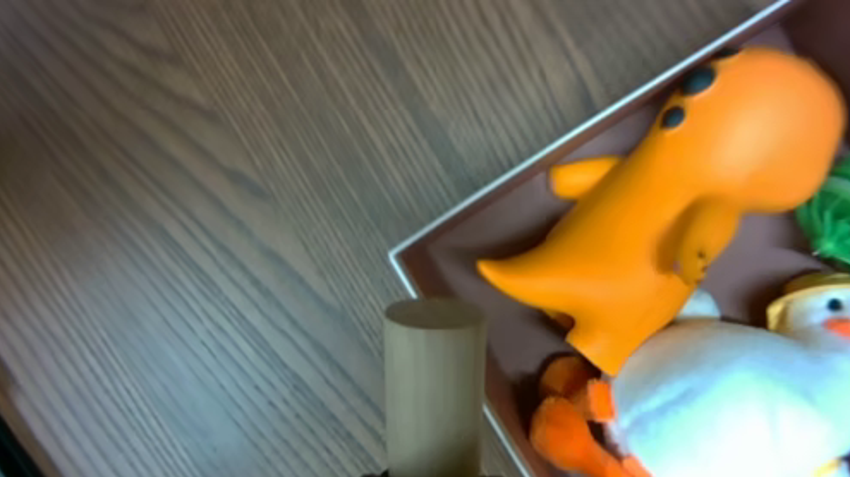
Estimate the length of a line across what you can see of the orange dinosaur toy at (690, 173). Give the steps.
True size ≈ 12.8 cm
Opposite edges: (543, 308), (811, 64)
Apparent size = √((811 - 543)² + (308 - 64)²) = 362 px
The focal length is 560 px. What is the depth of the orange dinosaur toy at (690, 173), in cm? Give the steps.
Depth = focal length × true size / apparent size = 560 × 12.8 / 362 = 19.8 cm
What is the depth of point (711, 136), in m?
0.199
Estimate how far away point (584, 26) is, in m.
0.255
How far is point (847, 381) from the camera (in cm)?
20.3
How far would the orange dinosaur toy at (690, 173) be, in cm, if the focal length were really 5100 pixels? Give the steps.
Depth = focal length × true size / apparent size = 5100 × 12.8 / 362 = 180.3 cm
